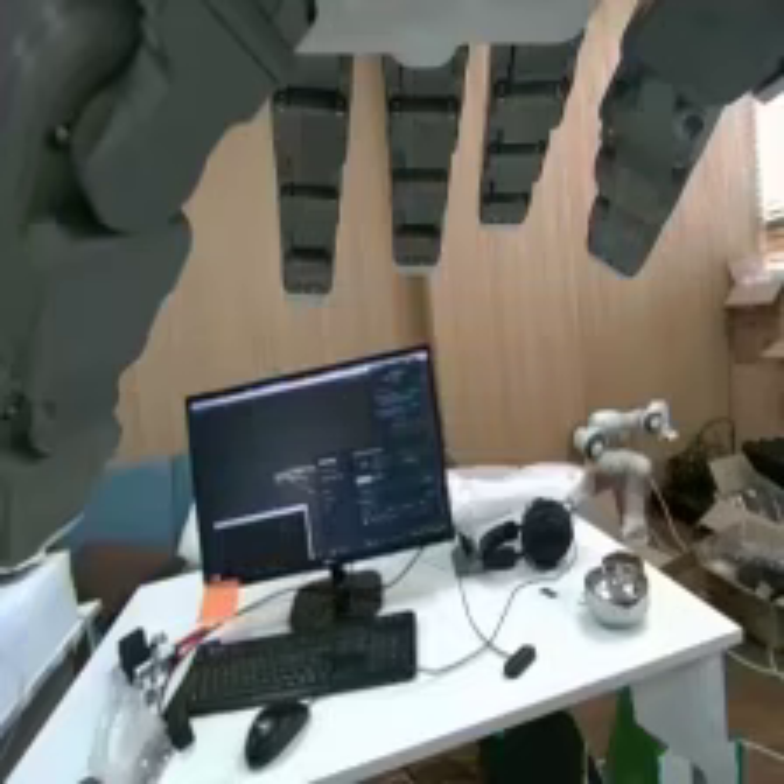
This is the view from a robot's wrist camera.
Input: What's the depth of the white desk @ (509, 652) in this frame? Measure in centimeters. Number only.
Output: 82.0
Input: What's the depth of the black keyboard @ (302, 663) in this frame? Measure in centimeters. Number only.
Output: 85.9
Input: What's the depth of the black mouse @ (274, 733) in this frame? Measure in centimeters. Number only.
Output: 69.5
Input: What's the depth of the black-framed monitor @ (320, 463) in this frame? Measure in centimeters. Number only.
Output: 102.1
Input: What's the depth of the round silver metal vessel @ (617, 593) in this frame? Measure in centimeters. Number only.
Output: 83.6
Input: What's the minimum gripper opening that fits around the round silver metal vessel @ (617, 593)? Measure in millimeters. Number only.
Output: 102
